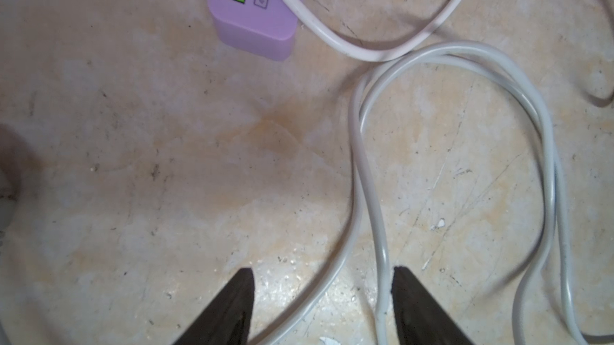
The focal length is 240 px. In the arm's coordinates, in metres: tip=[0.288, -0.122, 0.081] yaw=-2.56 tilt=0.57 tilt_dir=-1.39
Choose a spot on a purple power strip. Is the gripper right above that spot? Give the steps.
Purple power strip: at (256, 24)
Spot straight below the gripper: (296, 229)
Offset right in the picture ≈ -0.028 m
Offset up in the picture ≈ 0.116 m
Picture right, in the arm's axes = (cos(yaw), sin(yaw)) = (cos(-2.56), sin(-2.56)) = (-0.836, -0.549)
Picture up, in the arm's axes = (-sin(yaw), cos(yaw)) = (0.549, -0.836)
Move = offset right × picture right + offset up × picture up = -0.028 × (-0.836, -0.549) + 0.116 × (0.549, -0.836) = (0.087, -0.082) m
Target = tip + move = (0.288, -0.122) + (0.087, -0.082) = (0.375, -0.204) m
Distance to move = √(0.087² + (-0.082)²) = 0.120 m
Lined up (within 0.02 m)? 0.120 ≥ 0.02, so no
